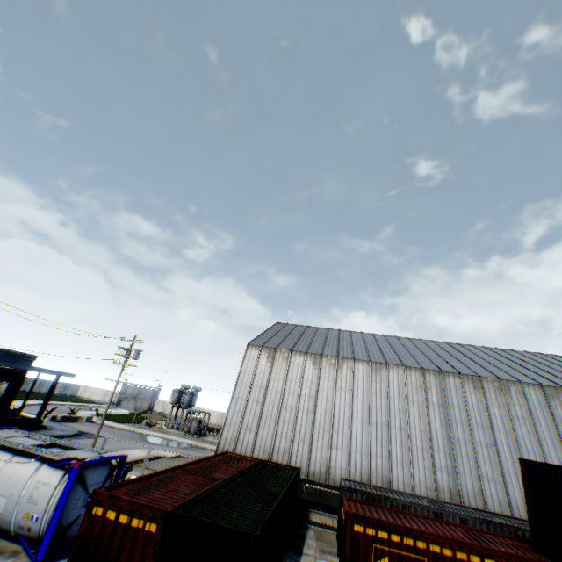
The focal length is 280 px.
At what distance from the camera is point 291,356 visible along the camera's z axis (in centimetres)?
2628

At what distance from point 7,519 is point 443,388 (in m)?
26.5

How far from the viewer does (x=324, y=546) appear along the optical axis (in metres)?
15.0

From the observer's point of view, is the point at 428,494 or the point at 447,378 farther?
the point at 447,378

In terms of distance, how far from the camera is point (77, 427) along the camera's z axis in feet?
120

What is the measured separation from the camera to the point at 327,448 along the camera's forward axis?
2131 centimetres

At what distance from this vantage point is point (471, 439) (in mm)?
20594

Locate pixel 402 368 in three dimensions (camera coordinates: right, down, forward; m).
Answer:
(10.57, 7.59, 24.42)

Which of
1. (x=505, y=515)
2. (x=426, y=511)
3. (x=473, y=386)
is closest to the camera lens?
(x=426, y=511)

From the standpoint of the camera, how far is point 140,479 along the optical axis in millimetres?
10523

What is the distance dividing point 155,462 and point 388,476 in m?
18.5

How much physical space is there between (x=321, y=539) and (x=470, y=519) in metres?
7.84

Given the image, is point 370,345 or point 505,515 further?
point 370,345

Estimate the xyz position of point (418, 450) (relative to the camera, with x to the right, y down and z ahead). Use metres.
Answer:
(10.05, 12.42, 20.55)

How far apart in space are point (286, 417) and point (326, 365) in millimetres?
5573

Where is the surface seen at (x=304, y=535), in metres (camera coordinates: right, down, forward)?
(1.32, 14.45, 15.97)

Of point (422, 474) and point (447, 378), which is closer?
point (422, 474)

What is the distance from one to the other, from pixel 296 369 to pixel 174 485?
1578 centimetres

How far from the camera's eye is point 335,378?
24.5 m

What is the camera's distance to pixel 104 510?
8.33m

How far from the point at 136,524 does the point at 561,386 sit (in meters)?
29.8

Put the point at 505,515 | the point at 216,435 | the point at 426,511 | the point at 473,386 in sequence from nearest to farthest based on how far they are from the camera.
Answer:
the point at 426,511 → the point at 505,515 → the point at 473,386 → the point at 216,435

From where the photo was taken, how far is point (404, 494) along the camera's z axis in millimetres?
16484
